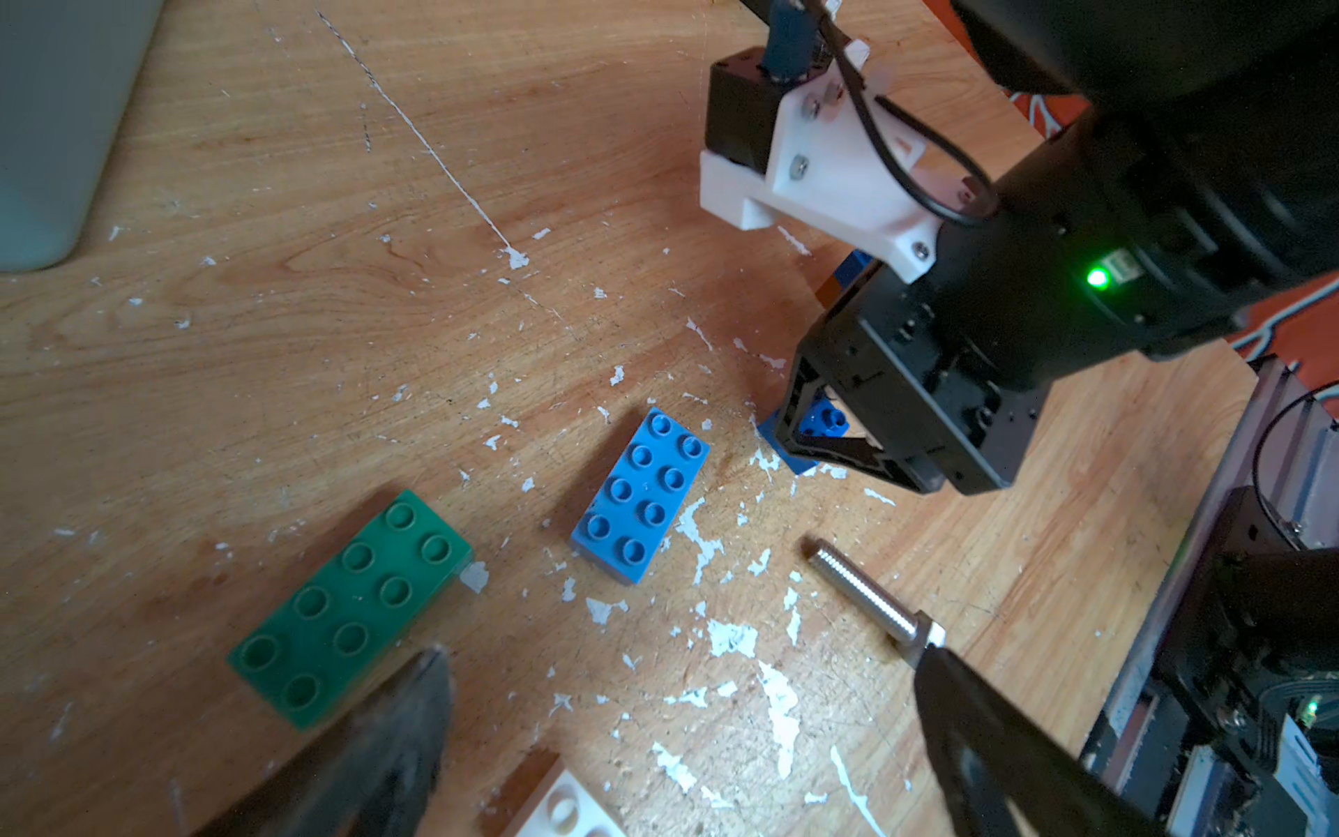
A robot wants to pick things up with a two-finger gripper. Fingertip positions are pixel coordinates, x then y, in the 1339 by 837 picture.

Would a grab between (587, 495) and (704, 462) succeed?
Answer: No

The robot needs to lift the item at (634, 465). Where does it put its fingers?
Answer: [[587, 461], [688, 534]]

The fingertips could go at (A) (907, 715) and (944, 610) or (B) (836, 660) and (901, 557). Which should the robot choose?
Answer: B

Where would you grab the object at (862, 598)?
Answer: [[840, 626], [876, 566]]

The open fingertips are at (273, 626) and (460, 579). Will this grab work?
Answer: No

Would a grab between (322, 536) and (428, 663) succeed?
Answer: Yes

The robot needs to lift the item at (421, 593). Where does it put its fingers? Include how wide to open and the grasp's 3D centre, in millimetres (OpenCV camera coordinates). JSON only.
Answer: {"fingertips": [[314, 545], [430, 656]], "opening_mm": 55, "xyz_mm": [-106, 64, 163]}

